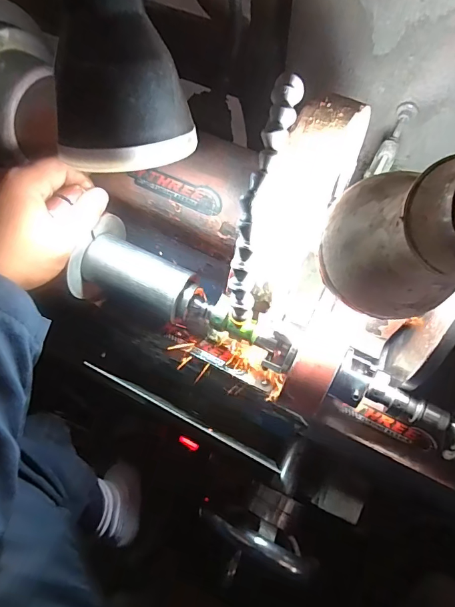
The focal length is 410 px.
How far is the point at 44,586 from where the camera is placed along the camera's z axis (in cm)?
34.9

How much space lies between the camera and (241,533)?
390mm

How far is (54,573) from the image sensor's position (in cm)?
36.2

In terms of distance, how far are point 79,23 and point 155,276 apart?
0.183 m

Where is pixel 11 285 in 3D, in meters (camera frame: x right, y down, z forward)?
(-0.152, -0.013, 0.290)

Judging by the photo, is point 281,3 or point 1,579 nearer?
point 1,579

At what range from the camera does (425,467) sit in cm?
33.6

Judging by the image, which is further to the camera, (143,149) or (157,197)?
(157,197)

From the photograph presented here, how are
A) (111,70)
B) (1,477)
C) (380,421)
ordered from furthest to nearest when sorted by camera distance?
1. (380,421)
2. (1,477)
3. (111,70)

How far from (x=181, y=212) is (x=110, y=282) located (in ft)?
0.292

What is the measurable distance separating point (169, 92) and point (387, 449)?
0.313 m

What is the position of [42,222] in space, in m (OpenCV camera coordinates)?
(-0.137, -0.060, 0.304)

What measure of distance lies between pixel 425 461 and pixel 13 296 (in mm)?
348

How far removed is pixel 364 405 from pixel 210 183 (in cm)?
23.5

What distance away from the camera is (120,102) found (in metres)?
0.216

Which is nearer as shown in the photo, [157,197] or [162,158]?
[162,158]

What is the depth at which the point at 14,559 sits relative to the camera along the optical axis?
1.112 feet

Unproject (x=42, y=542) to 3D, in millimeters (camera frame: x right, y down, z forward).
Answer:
(-165, 213, 364)

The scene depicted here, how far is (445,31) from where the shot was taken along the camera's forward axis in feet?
1.356

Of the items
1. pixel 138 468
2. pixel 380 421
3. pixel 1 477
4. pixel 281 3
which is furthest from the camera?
pixel 138 468

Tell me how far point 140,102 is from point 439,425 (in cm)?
29.5

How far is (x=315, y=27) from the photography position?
464 mm

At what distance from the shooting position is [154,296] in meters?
0.341
